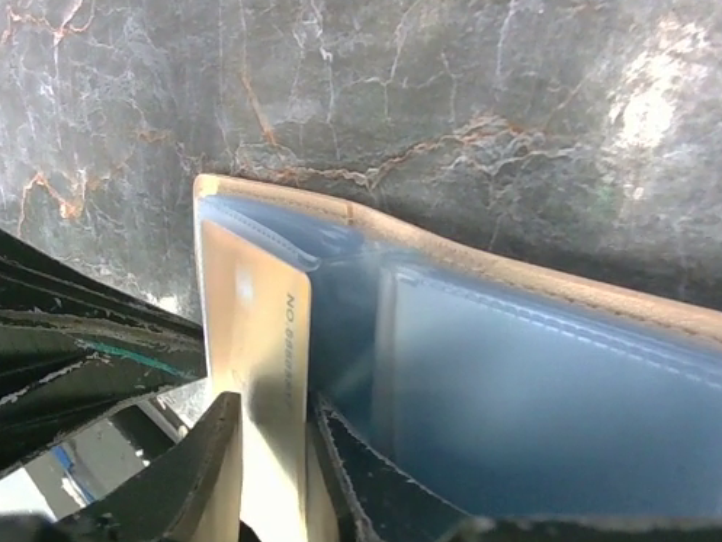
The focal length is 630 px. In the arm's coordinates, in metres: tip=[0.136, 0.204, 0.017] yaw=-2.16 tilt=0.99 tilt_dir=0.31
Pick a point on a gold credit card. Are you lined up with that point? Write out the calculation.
Gold credit card: at (253, 289)
Where the gripper would land if it went straight down: (273, 404)
Gap right in the picture ≈ -0.002 m
Gap up in the picture ≈ 0.028 m
Picture right, in the arm's axes = (cos(yaw), sin(yaw)) = (cos(-2.16), sin(-2.16)) = (-0.556, -0.831)
Picture up, in the arm's axes = (-sin(yaw), cos(yaw)) = (0.831, -0.556)
Move = gap right × picture right + gap up × picture up = -0.002 × (-0.556, -0.831) + 0.028 × (0.831, -0.556) = (0.024, -0.014) m
Target = tip + move = (0.136, 0.204) + (0.024, -0.014) = (0.160, 0.190) m
Length of the move = √(0.024² + (-0.014)²) = 0.028 m
Lined up (within 0.02 m)? 0.028 ≥ 0.02, so no
